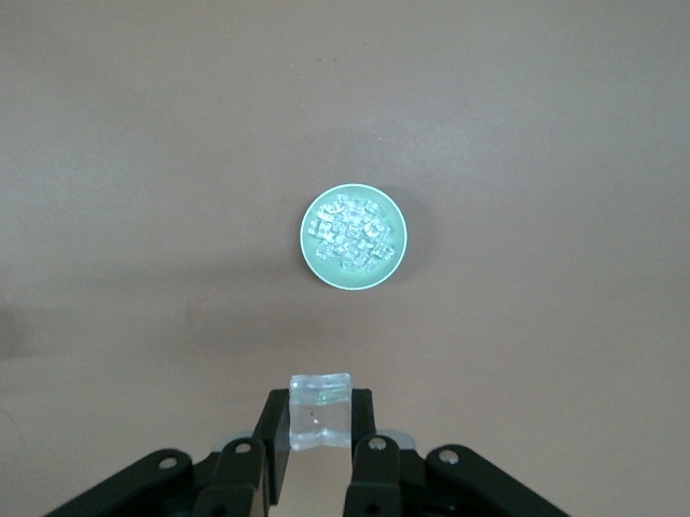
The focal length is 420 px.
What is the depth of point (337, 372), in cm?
61.0
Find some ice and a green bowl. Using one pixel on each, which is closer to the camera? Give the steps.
Ice: pixel (319, 397), depth: about 14.4 cm
Green bowl: pixel (350, 280), depth: about 55.3 cm
Comparison: 14.4 < 55.3
Closer: ice
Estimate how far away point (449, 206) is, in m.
0.568
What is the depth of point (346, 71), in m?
0.545
